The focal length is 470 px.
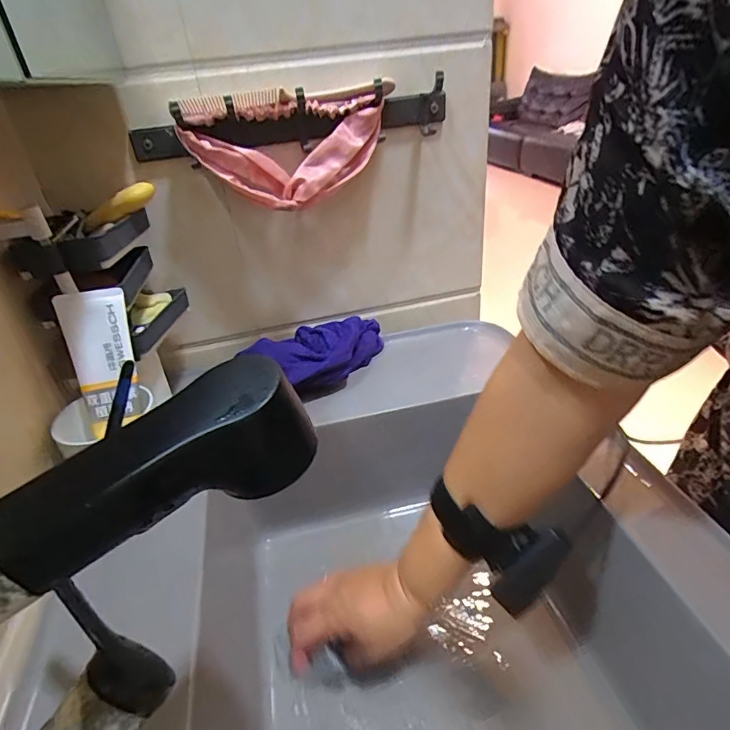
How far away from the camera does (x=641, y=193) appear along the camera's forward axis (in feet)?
0.70

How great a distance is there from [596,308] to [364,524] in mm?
391

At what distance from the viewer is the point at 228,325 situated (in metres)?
0.61

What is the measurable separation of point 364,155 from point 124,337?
1.020ft

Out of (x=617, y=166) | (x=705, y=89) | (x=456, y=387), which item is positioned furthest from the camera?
(x=456, y=387)

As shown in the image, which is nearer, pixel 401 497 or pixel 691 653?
pixel 691 653

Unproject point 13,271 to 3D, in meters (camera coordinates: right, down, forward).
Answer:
(-0.294, -0.078, 0.393)

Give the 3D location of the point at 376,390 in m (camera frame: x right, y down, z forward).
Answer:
(0.013, 0.030, 0.559)

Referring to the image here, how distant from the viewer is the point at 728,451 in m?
0.37

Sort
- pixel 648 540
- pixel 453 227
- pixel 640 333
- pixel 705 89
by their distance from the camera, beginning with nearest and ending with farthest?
pixel 705 89
pixel 640 333
pixel 648 540
pixel 453 227

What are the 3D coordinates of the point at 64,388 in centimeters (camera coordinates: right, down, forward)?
(-27.6, 2.2, 43.2)

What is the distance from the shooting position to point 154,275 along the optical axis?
0.55 m

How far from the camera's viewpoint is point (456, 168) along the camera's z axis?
57.5 centimetres

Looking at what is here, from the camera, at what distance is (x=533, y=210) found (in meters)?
0.62

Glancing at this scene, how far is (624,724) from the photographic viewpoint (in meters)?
0.35

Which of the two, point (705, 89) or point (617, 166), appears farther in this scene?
point (617, 166)

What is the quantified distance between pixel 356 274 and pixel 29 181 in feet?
1.23

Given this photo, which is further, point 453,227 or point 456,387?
point 453,227

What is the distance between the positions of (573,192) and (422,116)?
1.089 ft

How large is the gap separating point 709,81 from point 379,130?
14.69 inches

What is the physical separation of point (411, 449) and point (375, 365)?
0.12 meters

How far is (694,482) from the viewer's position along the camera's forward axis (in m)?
0.44

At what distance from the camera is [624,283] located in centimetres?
23.7
